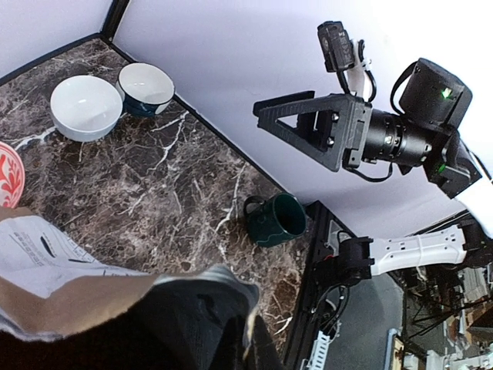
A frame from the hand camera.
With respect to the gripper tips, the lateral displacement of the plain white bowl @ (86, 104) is 26 cm left.
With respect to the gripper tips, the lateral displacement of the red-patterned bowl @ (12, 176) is 31 cm left.
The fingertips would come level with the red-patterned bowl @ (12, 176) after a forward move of 18 cm.
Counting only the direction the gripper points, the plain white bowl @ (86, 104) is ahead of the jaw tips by 34 cm.
